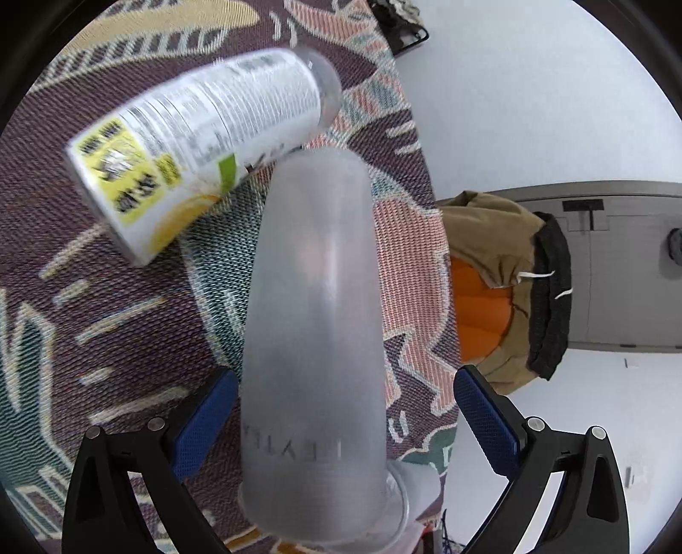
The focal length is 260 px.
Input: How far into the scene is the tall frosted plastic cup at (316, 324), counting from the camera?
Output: approximately 10.1 cm
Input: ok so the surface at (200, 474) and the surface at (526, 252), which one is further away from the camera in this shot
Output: the surface at (526, 252)
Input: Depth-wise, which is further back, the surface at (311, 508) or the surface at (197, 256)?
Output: the surface at (197, 256)
